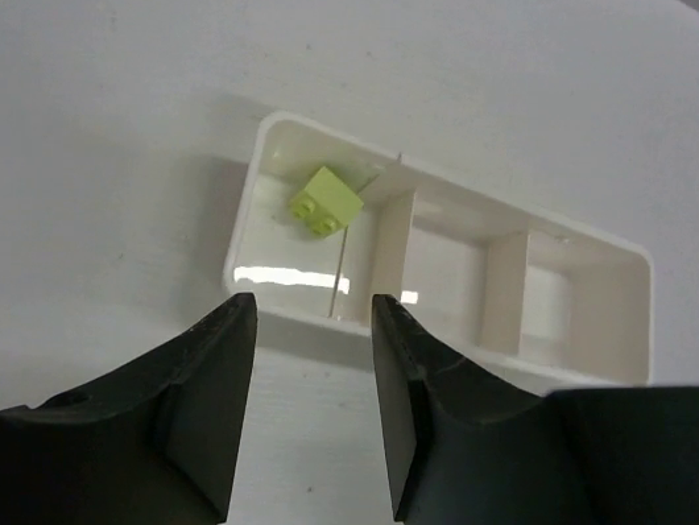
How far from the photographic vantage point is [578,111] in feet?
1.42

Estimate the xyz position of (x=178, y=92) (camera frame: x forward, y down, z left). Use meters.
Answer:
(0.291, -0.097, 0.098)

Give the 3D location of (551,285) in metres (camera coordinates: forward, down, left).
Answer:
(0.382, 0.017, -0.149)

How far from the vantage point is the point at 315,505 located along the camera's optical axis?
0.942ft

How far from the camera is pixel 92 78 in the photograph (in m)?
0.27

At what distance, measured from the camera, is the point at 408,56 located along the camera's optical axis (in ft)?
1.20

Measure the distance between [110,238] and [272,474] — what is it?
15.2 cm

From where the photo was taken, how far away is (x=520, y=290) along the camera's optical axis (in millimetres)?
323

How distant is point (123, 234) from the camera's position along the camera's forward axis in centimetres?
26.7

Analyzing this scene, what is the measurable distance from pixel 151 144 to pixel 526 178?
10.68 inches

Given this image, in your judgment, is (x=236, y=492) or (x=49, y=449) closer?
(x=49, y=449)

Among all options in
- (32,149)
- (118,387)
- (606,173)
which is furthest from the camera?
(606,173)

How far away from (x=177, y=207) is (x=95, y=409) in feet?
0.74

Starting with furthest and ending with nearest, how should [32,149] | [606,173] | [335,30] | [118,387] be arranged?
[606,173] > [335,30] > [32,149] > [118,387]

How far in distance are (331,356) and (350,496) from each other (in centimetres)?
7.9

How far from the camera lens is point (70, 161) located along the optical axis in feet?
0.86

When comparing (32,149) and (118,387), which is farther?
(32,149)

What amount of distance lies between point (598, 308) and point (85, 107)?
0.35m

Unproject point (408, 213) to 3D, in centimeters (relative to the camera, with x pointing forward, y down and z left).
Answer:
(29.7, -2.9, -3.4)

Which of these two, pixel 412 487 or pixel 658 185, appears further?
pixel 658 185

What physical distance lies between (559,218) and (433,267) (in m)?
0.08

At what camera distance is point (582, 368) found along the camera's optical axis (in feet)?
1.20

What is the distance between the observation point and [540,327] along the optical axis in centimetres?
37.1
